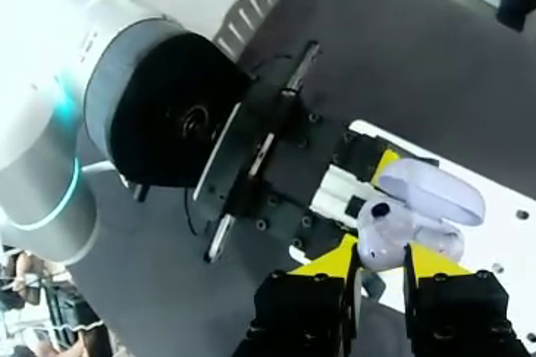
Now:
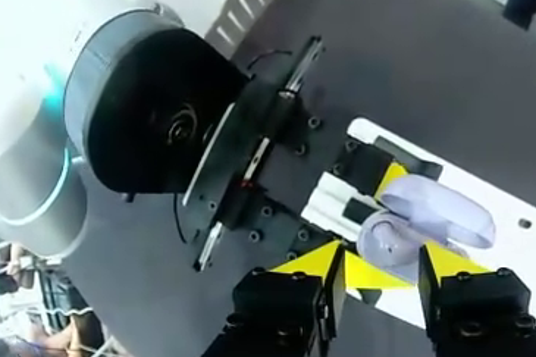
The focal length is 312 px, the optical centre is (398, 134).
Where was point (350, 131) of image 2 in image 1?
[349, 127]
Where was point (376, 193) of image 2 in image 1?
[373, 178]
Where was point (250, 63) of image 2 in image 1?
[253, 67]
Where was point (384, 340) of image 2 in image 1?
[392, 337]
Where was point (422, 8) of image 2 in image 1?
[414, 13]
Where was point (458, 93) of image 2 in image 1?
[452, 92]
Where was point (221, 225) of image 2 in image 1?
[230, 216]
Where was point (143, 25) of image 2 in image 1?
[157, 31]
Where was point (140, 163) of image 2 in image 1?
[156, 157]
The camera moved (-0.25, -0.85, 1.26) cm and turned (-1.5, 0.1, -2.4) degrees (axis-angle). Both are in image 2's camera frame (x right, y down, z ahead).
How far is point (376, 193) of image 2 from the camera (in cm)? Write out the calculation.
In image 1: (373, 178)
Lens distortion: small
Corrected for the turn = (373, 178) rotated by (1.5, -0.1, 2.4) degrees = (371, 169)
Parallax in y = 169 - 193 = -24 px
Pixels from centre = 169 - 134 = 35 px
Depth = (focal length * move down - pixels from centre * move ahead) / parallax = (312 * (-0.85) - 35 * 1.26) / (-24) = (-265.2 - 44.1) / (-24) = -309.3 / (-24) = 12.9 cm
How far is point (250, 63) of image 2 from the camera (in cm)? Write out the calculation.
In image 1: (253, 67)
Lens distortion: too large to triangulate
Depth by eye: about 31.0 cm
